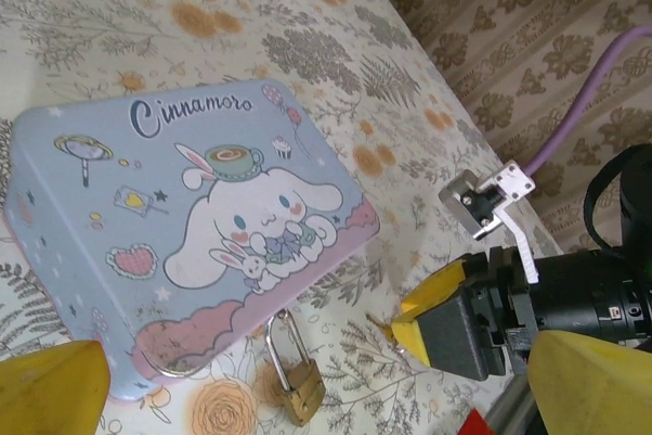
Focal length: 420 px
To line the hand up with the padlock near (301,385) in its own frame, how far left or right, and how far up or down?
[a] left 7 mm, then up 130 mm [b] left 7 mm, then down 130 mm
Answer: b
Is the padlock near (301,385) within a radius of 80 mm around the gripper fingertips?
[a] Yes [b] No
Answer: b
